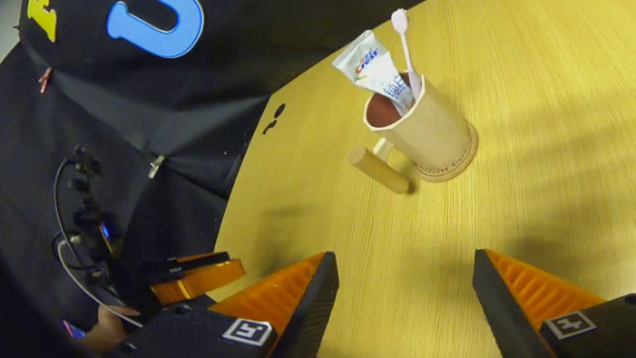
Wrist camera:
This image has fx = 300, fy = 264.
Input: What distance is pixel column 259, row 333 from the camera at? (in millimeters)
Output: 83 mm
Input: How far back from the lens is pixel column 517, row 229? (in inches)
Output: 8.4 in
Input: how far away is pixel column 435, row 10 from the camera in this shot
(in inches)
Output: 18.4 in
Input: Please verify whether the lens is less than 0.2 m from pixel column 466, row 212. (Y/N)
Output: N
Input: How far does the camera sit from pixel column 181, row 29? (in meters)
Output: 0.625 m
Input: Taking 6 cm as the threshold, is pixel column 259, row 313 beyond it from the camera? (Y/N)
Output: Y
